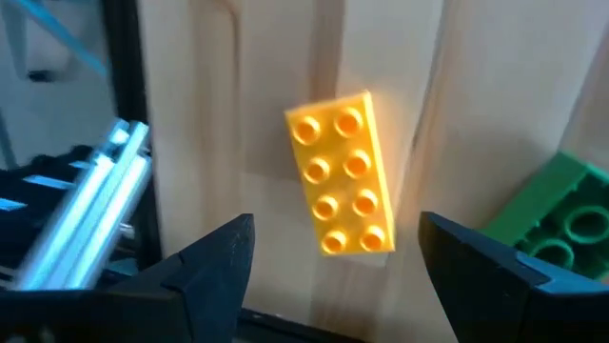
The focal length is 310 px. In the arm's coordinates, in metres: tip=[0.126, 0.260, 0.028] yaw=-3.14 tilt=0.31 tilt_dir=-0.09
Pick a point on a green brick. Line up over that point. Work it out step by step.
Green brick: pixel (558, 224)
Going straight down, the gripper lands at: (349, 205)
Offset right in the picture: about 0.074 m
Offset up in the picture: about 0.002 m
Picture right, in the arm's axes = (cos(yaw), sin(yaw)) = (cos(-3.14), sin(-3.14)) = (-1.000, -0.002)
Picture up, in the arm's axes = (-sin(yaw), cos(yaw)) = (0.002, -1.000)
Move = offset right * picture right + offset up * picture up = 0.074 * (-1.000, -0.002) + 0.002 * (0.002, -1.000) = (-0.074, -0.002) m
Target = tip + move = (0.126, 0.260) + (-0.074, -0.002) = (0.052, 0.258) m
Distance to move = sqrt((-0.074)^2 + (-0.002)^2) = 0.074 m
Lined up before moving (within 0.02 m)? 0.074 >= 0.02, so no
